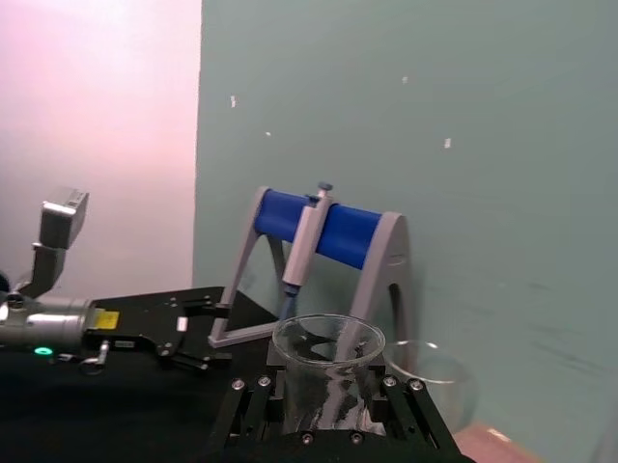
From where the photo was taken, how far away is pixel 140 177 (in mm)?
1032

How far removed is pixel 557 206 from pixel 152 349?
0.433 m

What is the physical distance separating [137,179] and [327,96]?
0.638m

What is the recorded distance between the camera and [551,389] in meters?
0.377

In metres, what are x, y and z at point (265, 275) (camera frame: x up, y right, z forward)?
(-0.094, -0.089, 0.821)

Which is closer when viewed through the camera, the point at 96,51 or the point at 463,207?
the point at 463,207

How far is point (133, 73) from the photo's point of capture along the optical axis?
0.967 m

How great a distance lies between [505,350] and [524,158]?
207 millimetres

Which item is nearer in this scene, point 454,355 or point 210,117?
point 454,355

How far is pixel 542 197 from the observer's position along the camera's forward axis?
1.238ft

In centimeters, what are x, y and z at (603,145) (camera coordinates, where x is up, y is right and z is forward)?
(7.7, 26.5, 33.5)

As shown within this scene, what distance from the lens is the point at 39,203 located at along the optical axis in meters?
0.927

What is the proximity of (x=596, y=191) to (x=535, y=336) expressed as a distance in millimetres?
154

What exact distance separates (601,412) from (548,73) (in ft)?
1.059

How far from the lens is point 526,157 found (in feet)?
1.272

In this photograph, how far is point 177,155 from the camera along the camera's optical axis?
1.068 meters

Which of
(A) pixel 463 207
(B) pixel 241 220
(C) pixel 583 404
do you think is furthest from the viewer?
(B) pixel 241 220

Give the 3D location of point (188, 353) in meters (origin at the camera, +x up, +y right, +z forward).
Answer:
(-0.127, -0.123, 0.396)

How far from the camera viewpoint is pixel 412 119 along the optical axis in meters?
0.500

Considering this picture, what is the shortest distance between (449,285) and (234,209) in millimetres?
592

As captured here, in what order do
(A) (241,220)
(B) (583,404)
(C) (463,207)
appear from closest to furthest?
1. (B) (583,404)
2. (C) (463,207)
3. (A) (241,220)

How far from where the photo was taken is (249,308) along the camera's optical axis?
81.3cm

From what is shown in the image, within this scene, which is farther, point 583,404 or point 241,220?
point 241,220
